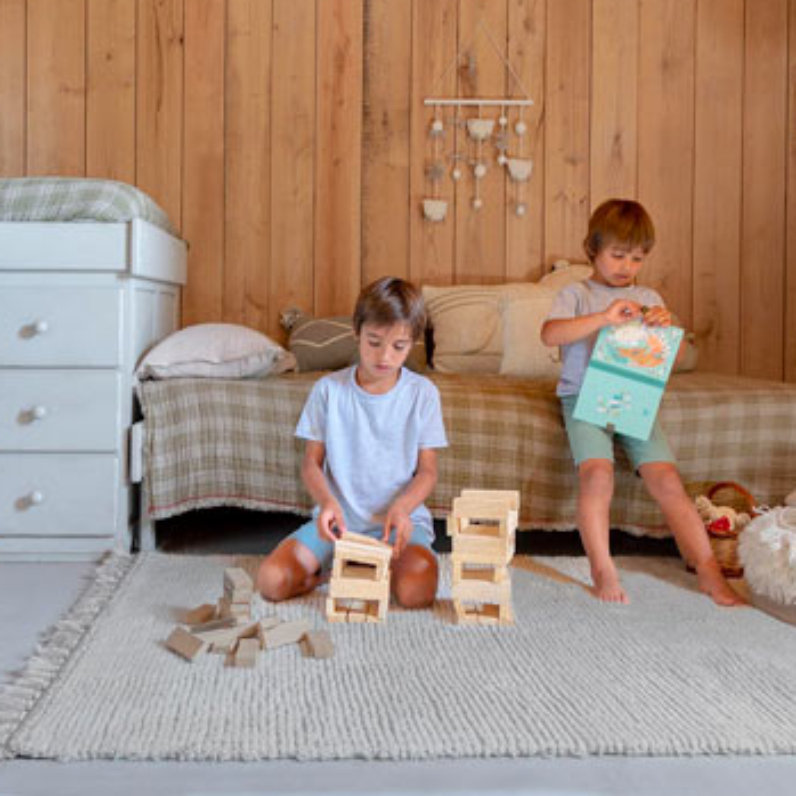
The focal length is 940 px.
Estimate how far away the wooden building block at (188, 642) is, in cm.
161.8
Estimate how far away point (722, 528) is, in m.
2.158
